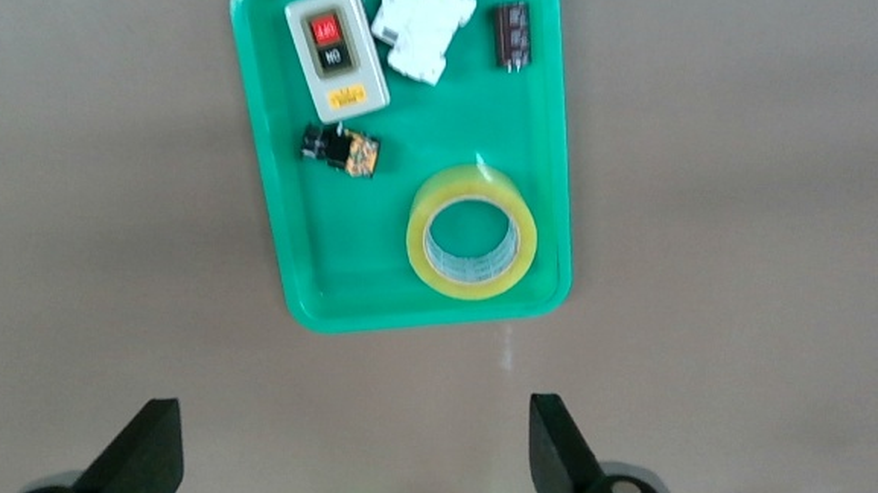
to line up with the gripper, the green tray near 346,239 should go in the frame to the right.
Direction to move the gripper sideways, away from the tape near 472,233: left.
